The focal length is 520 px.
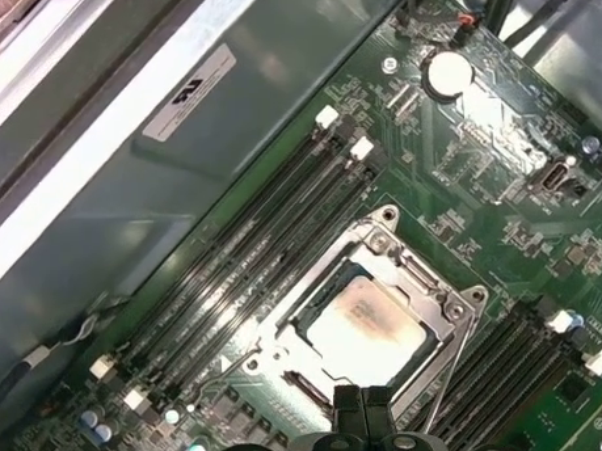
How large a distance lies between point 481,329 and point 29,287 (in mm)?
184

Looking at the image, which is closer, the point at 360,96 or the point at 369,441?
the point at 369,441

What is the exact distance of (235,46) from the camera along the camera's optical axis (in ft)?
0.435

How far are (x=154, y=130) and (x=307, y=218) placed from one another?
116mm

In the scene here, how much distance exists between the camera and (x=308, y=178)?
239 millimetres

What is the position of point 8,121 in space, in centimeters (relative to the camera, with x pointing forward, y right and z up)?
(9.6, -5.3, 1.9)

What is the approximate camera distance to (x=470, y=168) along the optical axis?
23.7 centimetres

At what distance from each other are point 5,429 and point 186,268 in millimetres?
110

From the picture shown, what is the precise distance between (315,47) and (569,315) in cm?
15.9

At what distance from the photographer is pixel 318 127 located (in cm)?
23.0

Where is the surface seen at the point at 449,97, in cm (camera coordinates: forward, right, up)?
(23.4, 6.8, 5.9)

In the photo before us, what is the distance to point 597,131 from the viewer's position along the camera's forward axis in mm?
233

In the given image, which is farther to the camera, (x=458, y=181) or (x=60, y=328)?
(x=458, y=181)

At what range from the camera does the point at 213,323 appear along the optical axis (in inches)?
9.62

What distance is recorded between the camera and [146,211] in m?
0.181

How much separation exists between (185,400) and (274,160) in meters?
0.119

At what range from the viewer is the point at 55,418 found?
0.251 m

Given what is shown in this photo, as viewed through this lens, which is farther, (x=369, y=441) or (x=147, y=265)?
(x=147, y=265)

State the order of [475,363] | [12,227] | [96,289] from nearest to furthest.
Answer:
[12,227] → [96,289] → [475,363]

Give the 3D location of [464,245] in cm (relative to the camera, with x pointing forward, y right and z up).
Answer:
(23.8, 7.6, -0.9)

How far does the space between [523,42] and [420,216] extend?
103 millimetres

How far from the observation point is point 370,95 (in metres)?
0.239

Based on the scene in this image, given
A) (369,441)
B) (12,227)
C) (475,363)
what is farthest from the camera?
(475,363)
